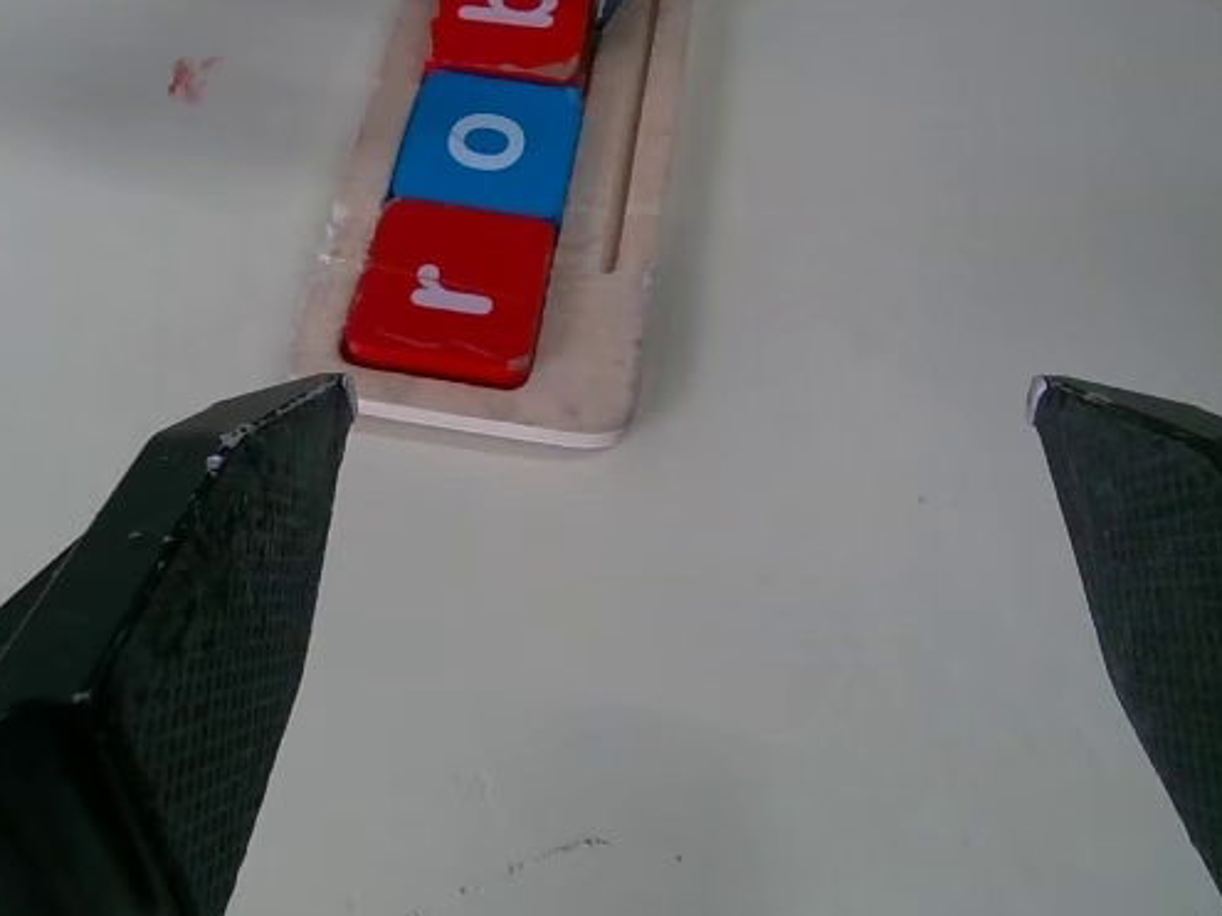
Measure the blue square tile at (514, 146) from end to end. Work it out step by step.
True span: about 3.1 cm
Endpoints: (409, 129), (575, 156)
Span in pixels = sqrt((575 - 409)^2 + (156 - 129)^2) = 168 px
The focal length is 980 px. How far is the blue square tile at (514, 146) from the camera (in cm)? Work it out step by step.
Depth = focal length * true span / span in pixels = 980 * 3.1 / 168 = 18.1 cm
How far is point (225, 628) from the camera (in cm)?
7.0
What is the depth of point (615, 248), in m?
0.18
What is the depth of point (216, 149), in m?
0.18
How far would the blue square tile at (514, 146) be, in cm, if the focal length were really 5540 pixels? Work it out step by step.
Depth = focal length * true span / span in pixels = 5540 * 3.1 / 168 = 102.2 cm
